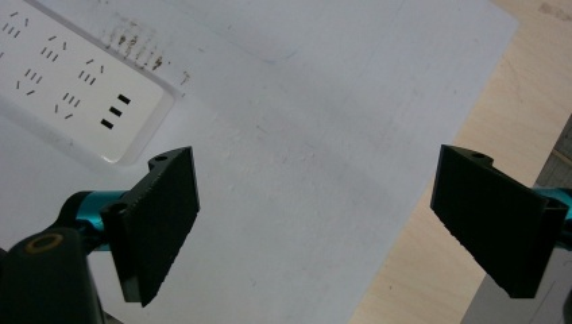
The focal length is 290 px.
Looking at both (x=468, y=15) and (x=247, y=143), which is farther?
(x=468, y=15)

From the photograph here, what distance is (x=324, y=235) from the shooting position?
0.995 ft

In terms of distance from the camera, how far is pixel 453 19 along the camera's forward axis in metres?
0.326

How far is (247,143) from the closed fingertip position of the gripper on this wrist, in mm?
202

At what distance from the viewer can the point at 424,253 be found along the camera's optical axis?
0.318 m

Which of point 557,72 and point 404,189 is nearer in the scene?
point 404,189

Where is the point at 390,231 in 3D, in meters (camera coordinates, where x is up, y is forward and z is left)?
(-0.073, 0.307, -0.110)

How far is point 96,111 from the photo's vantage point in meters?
0.274

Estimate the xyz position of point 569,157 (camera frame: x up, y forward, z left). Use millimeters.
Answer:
(16, 1075, -1048)

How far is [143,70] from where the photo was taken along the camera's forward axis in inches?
12.09

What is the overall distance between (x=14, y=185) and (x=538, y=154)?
563mm

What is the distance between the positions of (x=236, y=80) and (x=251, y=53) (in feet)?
0.110

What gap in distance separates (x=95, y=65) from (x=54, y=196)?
138 millimetres

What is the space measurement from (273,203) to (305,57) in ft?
0.523

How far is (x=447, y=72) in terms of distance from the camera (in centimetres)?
32.1

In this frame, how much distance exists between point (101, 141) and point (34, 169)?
0.292 feet

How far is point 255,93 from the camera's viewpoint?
31.1 cm

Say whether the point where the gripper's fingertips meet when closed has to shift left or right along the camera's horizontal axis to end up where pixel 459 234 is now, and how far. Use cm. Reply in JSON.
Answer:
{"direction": "right", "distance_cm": 4.5}

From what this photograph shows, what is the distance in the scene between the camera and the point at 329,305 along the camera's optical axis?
299 mm

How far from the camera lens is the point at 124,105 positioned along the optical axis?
0.904 ft

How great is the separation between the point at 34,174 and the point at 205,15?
240 millimetres

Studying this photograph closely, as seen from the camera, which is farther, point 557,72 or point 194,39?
point 557,72

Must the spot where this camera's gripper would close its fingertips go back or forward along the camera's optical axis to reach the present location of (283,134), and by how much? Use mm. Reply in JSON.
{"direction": "forward", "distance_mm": 196}

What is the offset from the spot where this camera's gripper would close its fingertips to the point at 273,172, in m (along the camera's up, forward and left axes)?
(-0.004, 0.193, 0.022)

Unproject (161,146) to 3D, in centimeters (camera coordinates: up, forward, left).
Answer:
(1.6, 30.2, 12.8)
